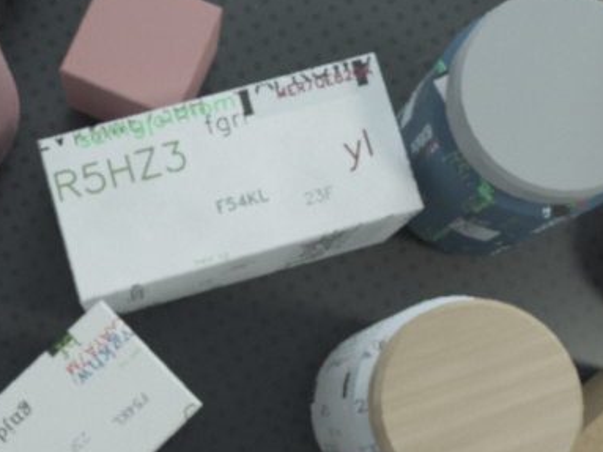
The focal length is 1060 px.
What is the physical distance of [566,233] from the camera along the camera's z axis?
485 mm

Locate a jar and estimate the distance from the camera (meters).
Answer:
[529,122], 0.372 meters

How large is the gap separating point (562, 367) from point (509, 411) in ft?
0.073

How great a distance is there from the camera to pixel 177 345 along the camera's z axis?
17.82 inches

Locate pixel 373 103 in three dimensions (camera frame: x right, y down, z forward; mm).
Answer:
(27, -46, 407)

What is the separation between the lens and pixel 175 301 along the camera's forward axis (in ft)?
1.496

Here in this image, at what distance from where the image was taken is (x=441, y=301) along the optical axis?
1.181ft

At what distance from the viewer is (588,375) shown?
474 mm

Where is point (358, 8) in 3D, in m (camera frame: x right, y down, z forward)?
(0.025, -0.099, 0.492)

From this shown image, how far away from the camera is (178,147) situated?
1.292 feet

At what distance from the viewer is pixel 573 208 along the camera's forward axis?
1.271 ft

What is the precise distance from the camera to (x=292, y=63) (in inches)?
19.02
